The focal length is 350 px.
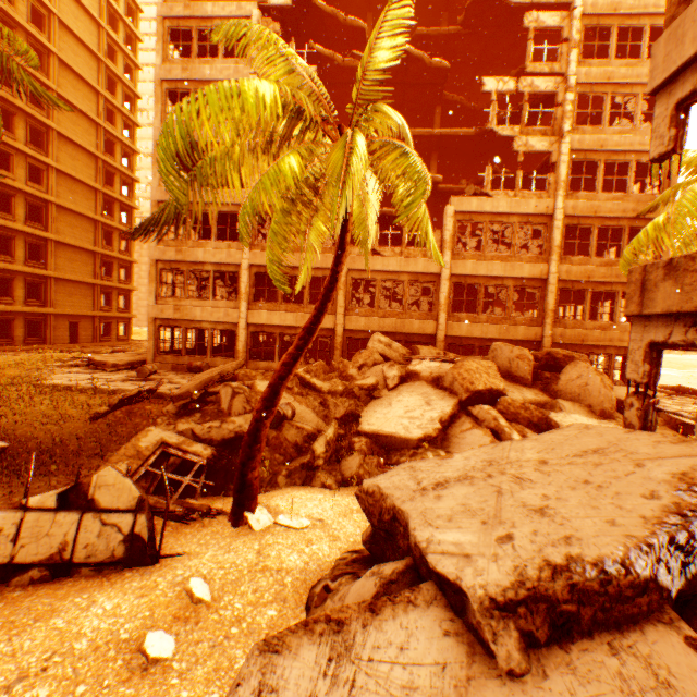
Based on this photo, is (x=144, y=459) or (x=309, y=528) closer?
(x=309, y=528)

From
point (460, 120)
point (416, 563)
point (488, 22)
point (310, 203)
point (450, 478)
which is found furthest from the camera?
point (460, 120)

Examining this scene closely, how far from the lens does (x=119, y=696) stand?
260 centimetres

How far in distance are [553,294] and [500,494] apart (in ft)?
53.6

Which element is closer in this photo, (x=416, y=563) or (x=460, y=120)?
(x=416, y=563)

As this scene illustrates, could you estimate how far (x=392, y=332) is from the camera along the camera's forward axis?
17.5 meters

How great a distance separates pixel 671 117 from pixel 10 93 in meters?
39.1

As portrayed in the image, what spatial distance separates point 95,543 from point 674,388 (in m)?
28.5

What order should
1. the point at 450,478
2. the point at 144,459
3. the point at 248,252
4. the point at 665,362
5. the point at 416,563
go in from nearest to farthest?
the point at 416,563
the point at 450,478
the point at 144,459
the point at 248,252
the point at 665,362

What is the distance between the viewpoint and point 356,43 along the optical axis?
71.2 feet

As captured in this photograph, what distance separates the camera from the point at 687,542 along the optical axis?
228 centimetres

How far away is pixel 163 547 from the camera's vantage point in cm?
476

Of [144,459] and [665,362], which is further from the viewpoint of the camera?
[665,362]

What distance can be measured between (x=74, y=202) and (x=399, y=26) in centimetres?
3706

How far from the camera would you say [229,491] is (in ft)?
23.5

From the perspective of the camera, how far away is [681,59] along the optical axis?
13.8ft

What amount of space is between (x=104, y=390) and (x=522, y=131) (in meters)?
21.3

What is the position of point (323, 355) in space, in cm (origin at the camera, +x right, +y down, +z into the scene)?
(-179, 52, 2545)

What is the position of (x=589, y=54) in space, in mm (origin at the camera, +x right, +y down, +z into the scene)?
(12924, -15725, 18672)

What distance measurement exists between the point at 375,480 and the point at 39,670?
3.20 meters

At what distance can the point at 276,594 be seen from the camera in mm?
3963

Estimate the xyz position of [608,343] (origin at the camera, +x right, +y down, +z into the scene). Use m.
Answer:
(12.36, -0.23, 16.58)

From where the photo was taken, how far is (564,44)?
53.1 feet
